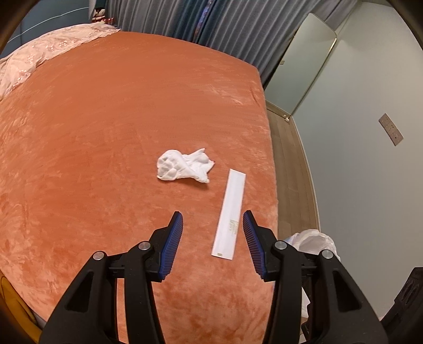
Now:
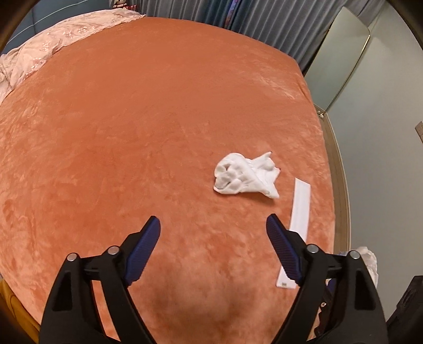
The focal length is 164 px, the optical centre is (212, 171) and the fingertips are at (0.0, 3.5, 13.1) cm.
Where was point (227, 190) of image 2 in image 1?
[166, 177]
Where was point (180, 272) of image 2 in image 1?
[130, 236]
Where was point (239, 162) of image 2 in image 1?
[174, 155]
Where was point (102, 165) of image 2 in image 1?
[79, 163]
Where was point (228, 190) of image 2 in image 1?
[167, 177]
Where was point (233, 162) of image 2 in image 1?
[169, 156]
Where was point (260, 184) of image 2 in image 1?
[191, 171]
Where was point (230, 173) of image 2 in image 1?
[167, 164]
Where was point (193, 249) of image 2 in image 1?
[141, 219]
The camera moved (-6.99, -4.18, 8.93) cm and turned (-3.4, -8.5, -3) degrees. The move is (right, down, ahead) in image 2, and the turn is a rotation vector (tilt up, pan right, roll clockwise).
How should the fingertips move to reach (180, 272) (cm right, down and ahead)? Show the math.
Same point in image 1: (130, 236)
Lens distortion: too large to triangulate
Depth by eye ≈ 19.1 cm
Right of the camera ≈ -4.4 cm
Down from the camera ≈ 13.8 cm
From the fingertips = (right, down, depth) − fingertips = (-4.4, 13.8, 19.1) − (0.0, 3.5, 13.1) = (-4.4, 10.3, 6.0) cm
Is that point where the fingertips would close? no
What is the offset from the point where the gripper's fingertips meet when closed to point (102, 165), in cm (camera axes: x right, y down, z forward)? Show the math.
Same point in image 1: (79, 163)
Lens distortion: too large to triangulate
Depth by eye ≈ 23.4 cm
Right of the camera ≈ -18.7 cm
Down from the camera ≈ -1.1 cm
From the fingertips = (right, down, depth) − fingertips = (-18.7, -1.1, 23.4) − (0.0, 3.5, 13.1) = (-18.7, -4.6, 10.3) cm
Is that point where the fingertips would close? no
